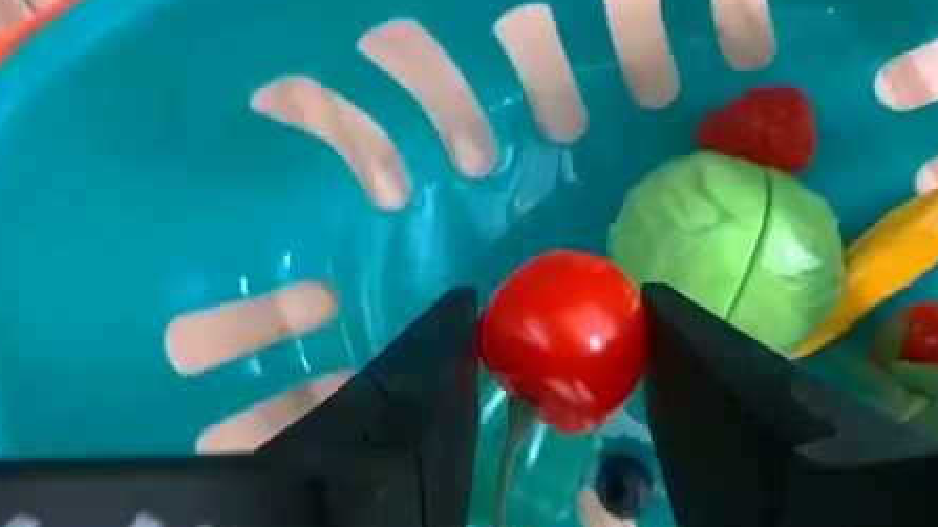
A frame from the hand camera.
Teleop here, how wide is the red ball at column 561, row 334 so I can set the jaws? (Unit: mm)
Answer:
Close to 23 millimeters.
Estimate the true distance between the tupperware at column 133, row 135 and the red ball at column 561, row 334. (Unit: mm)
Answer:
My estimate is 88 millimeters.
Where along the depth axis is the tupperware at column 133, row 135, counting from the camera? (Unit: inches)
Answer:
4.9 inches or so.
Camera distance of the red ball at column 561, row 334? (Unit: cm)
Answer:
Close to 9.0 centimeters.
